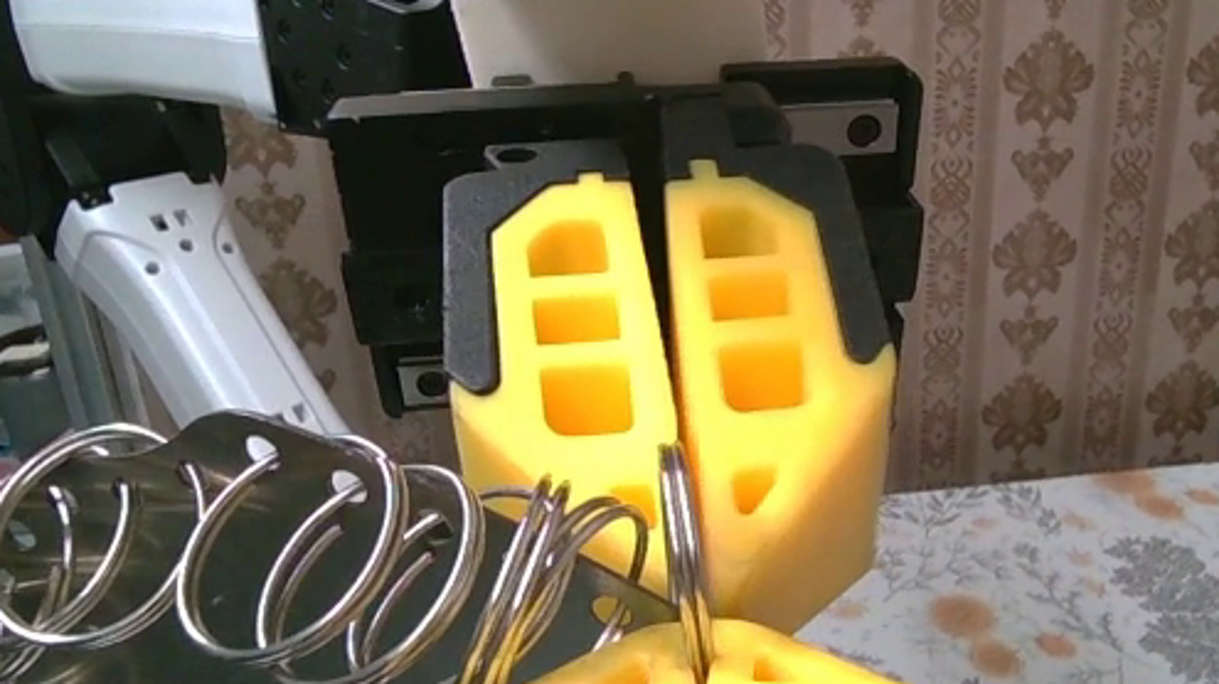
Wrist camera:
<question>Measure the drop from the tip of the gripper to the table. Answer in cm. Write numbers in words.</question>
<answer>thirty-two centimetres</answer>
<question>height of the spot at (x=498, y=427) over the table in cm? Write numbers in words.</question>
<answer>thirty-three centimetres</answer>
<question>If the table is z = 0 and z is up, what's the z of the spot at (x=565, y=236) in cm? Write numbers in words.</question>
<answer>thirty-five centimetres</answer>
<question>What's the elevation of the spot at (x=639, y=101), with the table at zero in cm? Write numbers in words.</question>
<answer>thirty-six centimetres</answer>
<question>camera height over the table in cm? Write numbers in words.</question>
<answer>thirty-eight centimetres</answer>
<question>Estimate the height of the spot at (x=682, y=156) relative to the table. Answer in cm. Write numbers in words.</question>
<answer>thirty-five centimetres</answer>
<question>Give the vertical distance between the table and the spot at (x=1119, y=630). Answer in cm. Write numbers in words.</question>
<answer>zero centimetres</answer>
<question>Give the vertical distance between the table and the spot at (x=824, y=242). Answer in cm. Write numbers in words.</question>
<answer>thirty-five centimetres</answer>
